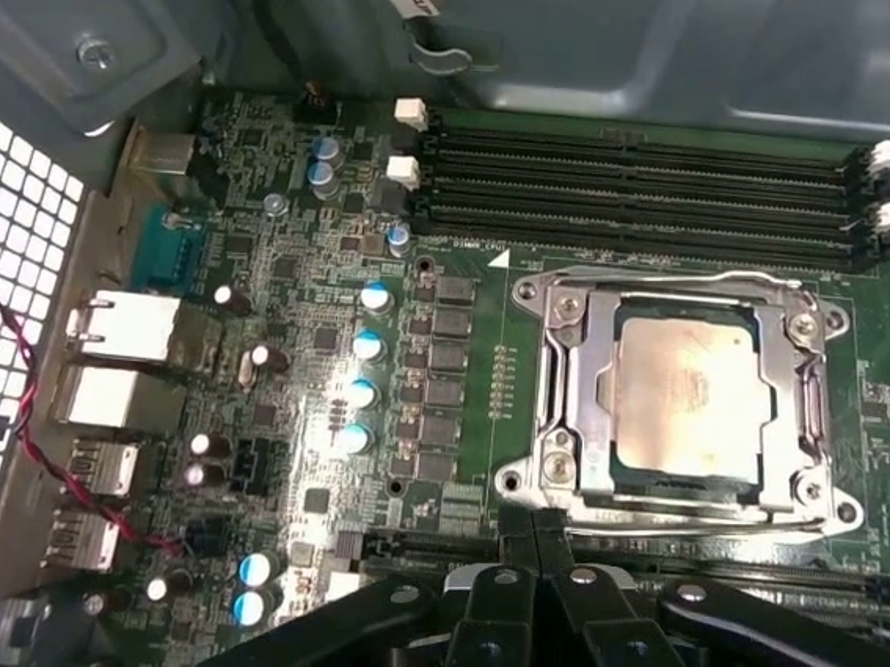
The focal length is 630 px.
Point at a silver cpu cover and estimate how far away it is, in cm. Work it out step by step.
Position in the image: (683, 404)
Opposite edges: (677, 534), (688, 277)
Apparent size = √((688 − 677)² + (534 − 277)²) = 257 px
Real size ≈ 7.4 cm
Distance = focal length × real size / apparent size = 630 × 7.4 / 257 = 18.1 cm
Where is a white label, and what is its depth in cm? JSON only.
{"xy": [412, 3], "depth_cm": 17.0}
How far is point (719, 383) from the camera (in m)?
0.175
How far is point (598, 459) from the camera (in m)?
0.170
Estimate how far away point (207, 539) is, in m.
0.160
